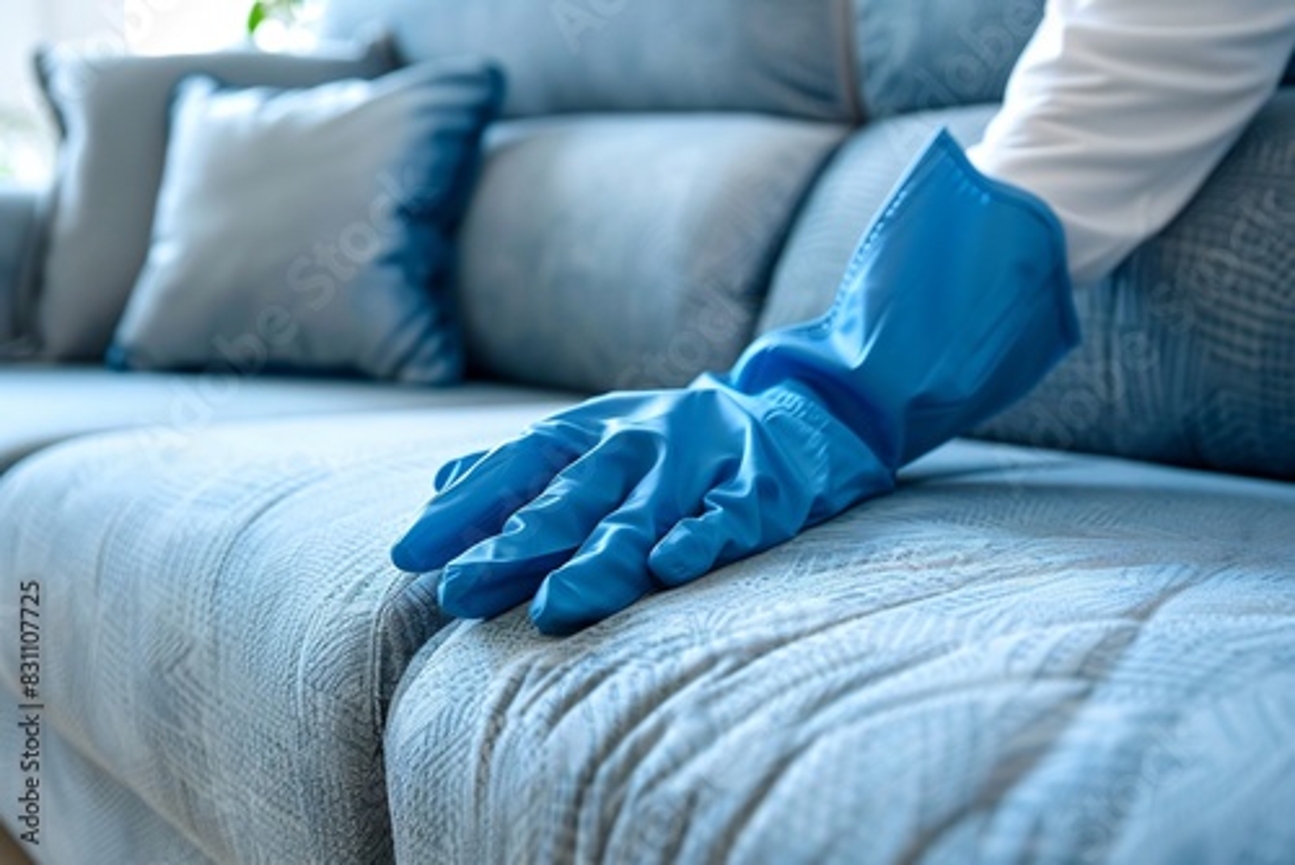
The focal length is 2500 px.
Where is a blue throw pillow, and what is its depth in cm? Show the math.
Location: (312, 226)
Endpoints: (110, 361), (498, 97)
Apparent span = sqrt((498 - 110)^2 + (361 - 97)^2) = 469 px
True span: about 48.0 cm
Depth = focal length * true span / apparent span = 2500 * 48.0 / 469 = 255.9 cm
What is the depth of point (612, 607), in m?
1.55
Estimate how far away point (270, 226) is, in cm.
254.1
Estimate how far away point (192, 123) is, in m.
2.66
